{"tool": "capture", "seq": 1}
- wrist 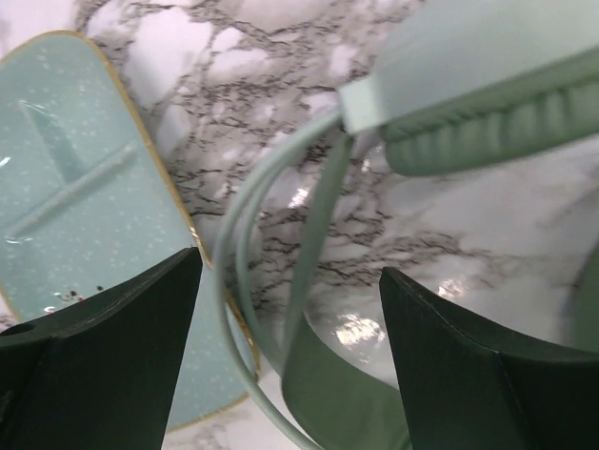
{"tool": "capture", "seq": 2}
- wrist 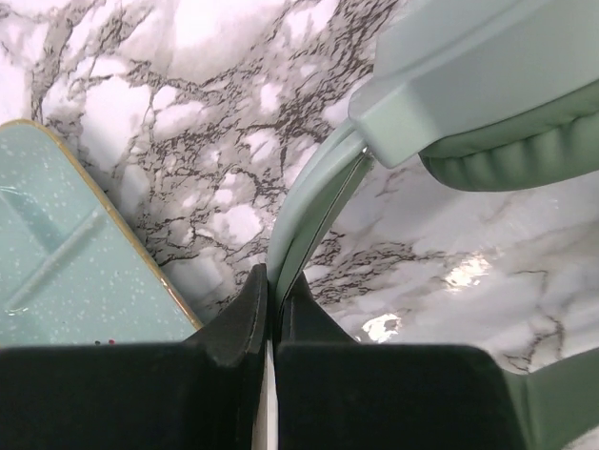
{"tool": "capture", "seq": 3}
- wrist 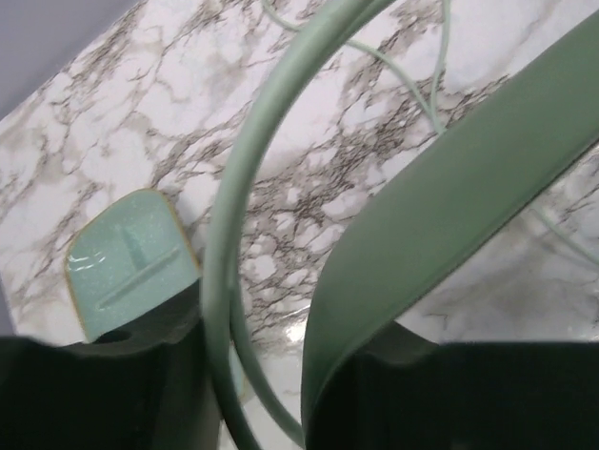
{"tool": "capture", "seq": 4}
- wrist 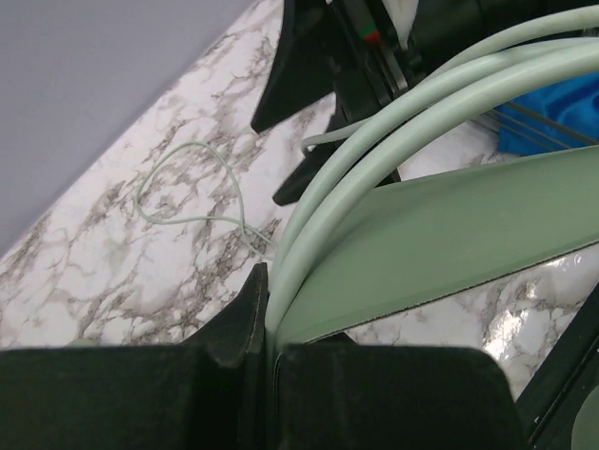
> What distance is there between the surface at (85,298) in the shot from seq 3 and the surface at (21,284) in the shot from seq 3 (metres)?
0.124m
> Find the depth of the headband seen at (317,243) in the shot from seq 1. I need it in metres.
0.195m
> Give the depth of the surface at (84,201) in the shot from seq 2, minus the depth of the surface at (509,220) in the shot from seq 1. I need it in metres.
0.041m
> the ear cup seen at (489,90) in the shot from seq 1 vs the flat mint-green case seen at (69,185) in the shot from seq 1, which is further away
The flat mint-green case
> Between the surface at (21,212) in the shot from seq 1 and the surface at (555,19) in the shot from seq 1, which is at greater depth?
The surface at (21,212) in the shot from seq 1
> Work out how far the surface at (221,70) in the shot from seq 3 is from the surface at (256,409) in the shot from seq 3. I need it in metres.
0.323m
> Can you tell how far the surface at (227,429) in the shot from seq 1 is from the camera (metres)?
0.231m
